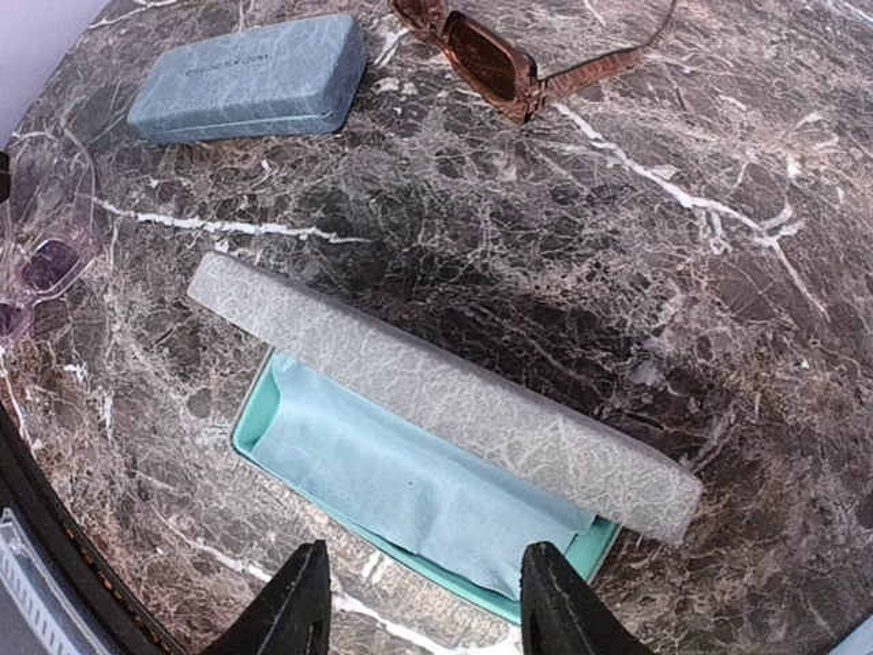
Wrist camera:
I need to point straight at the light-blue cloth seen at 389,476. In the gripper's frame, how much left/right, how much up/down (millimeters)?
left by 15 / down by 48
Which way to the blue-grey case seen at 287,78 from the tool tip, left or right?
left
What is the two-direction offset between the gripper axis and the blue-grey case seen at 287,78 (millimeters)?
left by 73 / up by 113
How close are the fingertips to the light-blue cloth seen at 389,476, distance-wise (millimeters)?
94
